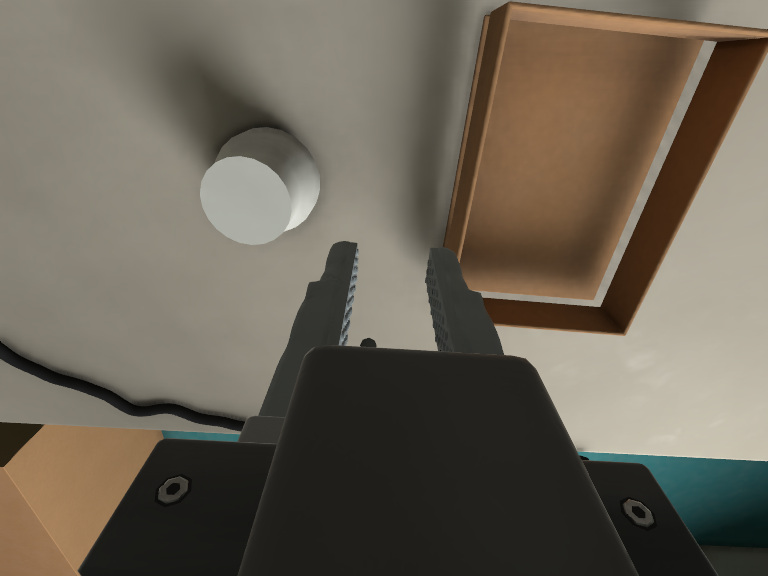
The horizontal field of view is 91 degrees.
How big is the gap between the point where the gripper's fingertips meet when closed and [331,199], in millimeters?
124

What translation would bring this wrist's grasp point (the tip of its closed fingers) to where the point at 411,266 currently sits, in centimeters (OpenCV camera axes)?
(1.8, -0.5, 13.1)

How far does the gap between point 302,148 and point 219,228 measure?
0.074 meters

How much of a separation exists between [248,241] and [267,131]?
0.070 m

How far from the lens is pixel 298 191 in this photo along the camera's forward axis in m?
0.236

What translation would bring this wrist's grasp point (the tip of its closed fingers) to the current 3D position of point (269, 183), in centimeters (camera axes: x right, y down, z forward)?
(-6.8, -4.7, 4.4)

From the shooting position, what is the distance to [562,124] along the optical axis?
0.244 m

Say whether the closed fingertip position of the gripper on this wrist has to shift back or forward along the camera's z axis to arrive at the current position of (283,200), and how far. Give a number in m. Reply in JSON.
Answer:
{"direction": "forward", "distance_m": 0.049}

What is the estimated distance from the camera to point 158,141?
0.254 m

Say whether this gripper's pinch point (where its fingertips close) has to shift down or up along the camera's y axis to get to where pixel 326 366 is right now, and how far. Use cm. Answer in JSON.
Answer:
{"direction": "down", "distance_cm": 2.1}

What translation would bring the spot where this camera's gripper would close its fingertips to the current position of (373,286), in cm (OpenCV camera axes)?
(-1.2, 1.0, 14.0)

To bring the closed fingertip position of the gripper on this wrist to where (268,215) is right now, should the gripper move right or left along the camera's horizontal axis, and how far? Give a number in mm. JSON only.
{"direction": "left", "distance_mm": 71}

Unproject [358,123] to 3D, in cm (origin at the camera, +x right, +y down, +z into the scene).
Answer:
(-1.7, -10.7, 24.8)

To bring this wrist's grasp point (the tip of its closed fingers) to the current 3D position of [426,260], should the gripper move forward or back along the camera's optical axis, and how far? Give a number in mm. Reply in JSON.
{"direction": "forward", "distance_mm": 128}

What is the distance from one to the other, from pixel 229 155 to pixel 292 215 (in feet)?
0.155

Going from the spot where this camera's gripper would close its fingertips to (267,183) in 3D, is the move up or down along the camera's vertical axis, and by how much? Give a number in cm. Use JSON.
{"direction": "up", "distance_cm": 4.7}

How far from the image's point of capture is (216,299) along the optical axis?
31.6 cm

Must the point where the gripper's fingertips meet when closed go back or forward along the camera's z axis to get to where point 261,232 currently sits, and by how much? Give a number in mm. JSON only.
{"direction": "forward", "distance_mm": 59}

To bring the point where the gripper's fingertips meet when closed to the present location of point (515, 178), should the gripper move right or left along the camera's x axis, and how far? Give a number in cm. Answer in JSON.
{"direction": "right", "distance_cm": 8.7}

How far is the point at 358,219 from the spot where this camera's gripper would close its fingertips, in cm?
12.1
